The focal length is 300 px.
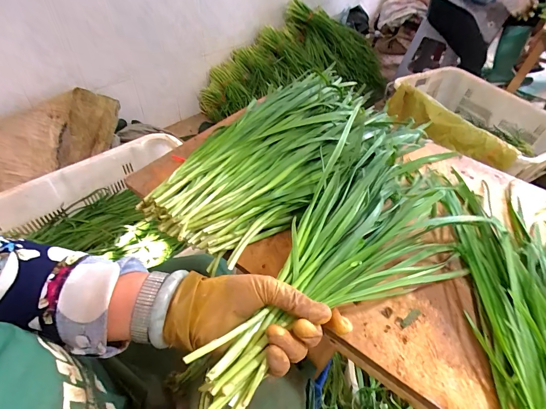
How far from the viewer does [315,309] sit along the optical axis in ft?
0.833

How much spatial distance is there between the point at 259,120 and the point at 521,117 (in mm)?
1385

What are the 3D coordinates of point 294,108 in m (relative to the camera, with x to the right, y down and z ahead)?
(0.037, -0.164, 0.514)

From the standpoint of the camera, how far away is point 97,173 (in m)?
0.850

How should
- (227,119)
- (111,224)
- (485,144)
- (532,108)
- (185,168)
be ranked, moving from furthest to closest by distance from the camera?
(532,108) > (485,144) > (111,224) > (227,119) > (185,168)

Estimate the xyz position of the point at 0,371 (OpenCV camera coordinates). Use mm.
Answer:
(-172, 105, 190)

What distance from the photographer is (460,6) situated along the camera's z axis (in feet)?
5.388

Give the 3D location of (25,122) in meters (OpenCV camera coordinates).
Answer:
(-0.754, -0.249, 0.916)

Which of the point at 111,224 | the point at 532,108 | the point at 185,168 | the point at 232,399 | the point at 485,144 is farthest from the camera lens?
the point at 532,108

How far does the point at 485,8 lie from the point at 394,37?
792mm

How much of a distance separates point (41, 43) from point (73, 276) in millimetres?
976

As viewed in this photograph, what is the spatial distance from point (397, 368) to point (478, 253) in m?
0.183

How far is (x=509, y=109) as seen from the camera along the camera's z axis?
1.322 m

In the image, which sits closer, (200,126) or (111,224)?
(111,224)

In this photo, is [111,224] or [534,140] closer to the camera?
[111,224]

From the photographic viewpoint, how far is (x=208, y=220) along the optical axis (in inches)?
15.29

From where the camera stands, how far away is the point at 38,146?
0.955 meters

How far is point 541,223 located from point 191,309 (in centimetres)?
53.4

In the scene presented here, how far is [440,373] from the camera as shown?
0.311m

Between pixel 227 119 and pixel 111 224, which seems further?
pixel 111 224

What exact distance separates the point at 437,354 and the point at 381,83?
6.784 ft

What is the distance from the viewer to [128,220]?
83.7 centimetres

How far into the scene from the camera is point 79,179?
83.3 centimetres
